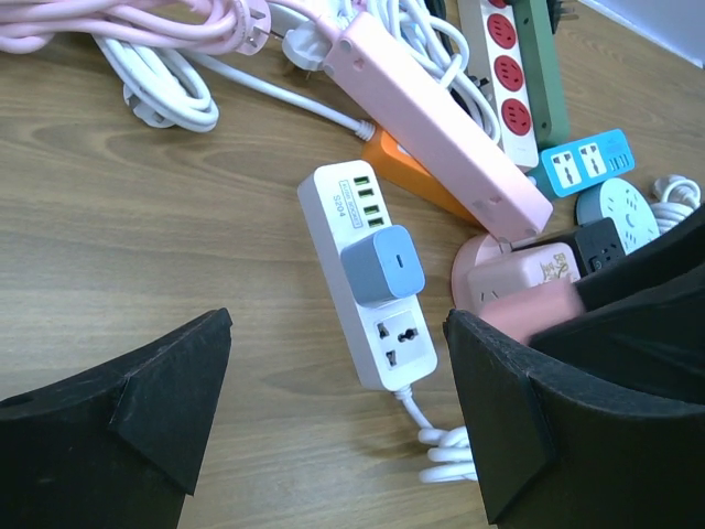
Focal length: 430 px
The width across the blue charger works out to 4.9 centimeters.
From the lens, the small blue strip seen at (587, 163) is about 43.5 centimeters away.
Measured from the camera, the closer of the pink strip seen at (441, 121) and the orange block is the pink strip.
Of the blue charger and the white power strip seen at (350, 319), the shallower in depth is the blue charger.
